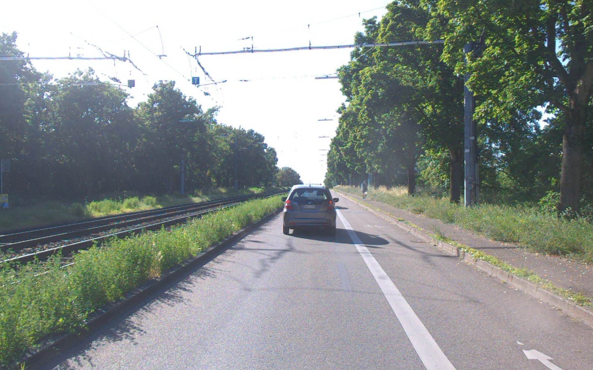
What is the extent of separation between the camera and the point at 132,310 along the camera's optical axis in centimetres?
655

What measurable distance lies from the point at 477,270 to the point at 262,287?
14.1 ft

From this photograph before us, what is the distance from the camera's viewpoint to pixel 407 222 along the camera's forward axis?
2061cm

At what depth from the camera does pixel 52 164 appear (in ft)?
163

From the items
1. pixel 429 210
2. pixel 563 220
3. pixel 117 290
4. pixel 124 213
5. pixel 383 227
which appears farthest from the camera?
pixel 124 213

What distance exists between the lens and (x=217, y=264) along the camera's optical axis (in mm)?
10339

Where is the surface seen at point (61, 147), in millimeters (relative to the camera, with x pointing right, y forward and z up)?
(-21982, 50696, 3366)

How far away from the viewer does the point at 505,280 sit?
895 centimetres

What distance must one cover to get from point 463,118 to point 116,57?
15066mm

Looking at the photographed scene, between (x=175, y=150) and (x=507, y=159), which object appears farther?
(x=175, y=150)

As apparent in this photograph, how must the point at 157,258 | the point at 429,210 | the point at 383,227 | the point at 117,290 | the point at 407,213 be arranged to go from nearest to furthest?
the point at 117,290, the point at 157,258, the point at 383,227, the point at 429,210, the point at 407,213

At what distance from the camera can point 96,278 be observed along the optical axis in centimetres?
643

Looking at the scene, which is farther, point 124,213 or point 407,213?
point 124,213

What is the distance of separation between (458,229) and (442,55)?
5.51m

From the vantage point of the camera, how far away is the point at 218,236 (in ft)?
42.7

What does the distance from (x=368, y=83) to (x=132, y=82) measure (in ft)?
35.3

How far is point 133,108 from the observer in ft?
213

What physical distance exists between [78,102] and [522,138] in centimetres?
4051

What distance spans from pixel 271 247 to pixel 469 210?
387 inches

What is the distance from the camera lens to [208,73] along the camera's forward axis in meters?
25.9

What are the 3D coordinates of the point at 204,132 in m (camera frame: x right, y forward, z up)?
(-11.23, 65.40, 6.08)

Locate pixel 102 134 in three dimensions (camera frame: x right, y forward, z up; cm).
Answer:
(-2015, 5611, 504)

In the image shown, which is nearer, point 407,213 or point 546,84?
point 546,84
